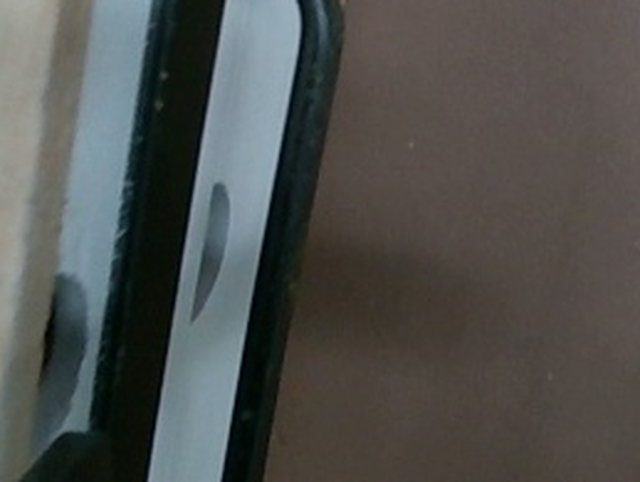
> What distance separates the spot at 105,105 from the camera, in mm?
180 millimeters.
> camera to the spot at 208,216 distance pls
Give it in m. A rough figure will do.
Approximately 0.25 meters.
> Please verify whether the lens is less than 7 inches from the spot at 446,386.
No
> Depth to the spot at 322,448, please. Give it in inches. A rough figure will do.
About 16 inches.
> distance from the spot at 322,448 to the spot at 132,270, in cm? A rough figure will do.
About 21 centimeters.
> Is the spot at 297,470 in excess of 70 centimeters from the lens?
No
